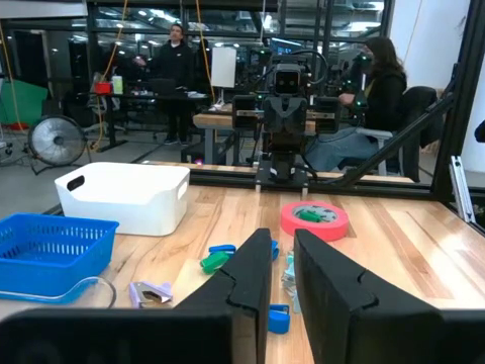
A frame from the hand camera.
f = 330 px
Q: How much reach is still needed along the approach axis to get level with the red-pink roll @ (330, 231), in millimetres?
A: 378 millimetres
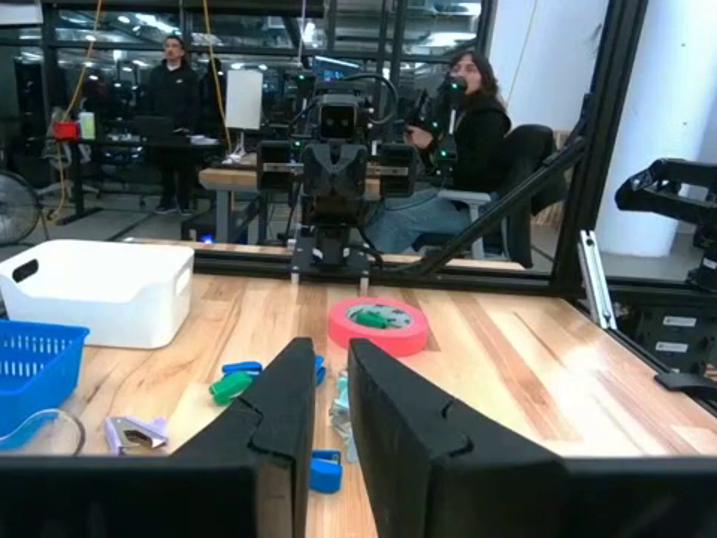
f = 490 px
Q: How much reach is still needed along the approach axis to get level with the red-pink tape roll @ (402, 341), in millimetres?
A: 378 millimetres
